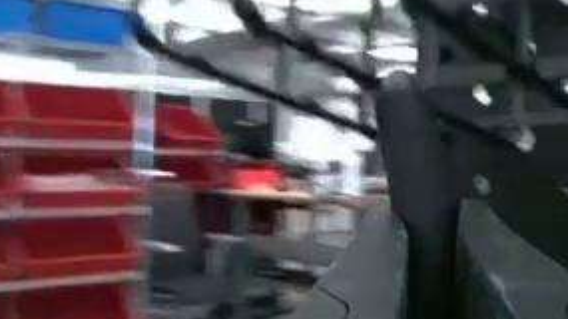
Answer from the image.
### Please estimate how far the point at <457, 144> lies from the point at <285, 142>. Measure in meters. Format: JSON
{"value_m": 3.78}

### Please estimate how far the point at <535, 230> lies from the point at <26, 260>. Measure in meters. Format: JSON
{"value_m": 3.14}

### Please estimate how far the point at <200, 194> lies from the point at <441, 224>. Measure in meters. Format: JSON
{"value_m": 3.74}

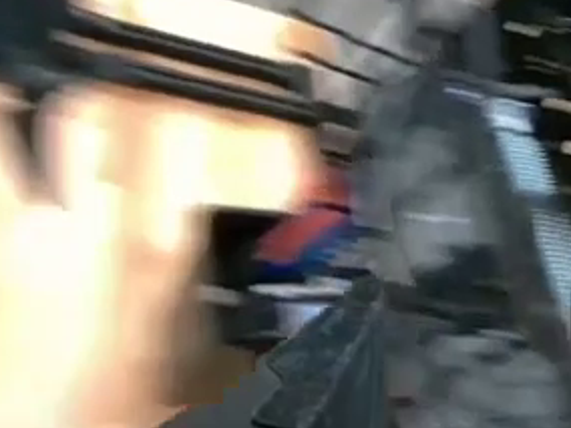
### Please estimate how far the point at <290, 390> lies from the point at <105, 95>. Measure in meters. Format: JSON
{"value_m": 0.66}

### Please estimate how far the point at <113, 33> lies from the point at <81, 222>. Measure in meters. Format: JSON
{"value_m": 0.23}

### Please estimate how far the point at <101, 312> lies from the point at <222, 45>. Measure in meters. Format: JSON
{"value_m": 0.37}

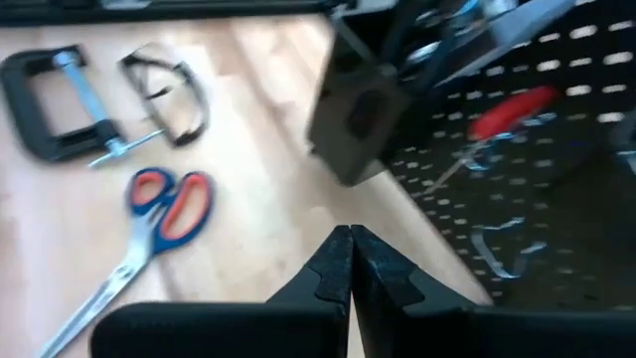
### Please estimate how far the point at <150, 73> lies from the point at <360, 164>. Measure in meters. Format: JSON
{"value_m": 0.29}

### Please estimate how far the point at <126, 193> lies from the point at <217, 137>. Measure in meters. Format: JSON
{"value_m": 0.11}

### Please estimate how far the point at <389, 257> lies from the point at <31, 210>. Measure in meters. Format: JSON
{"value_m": 0.33}

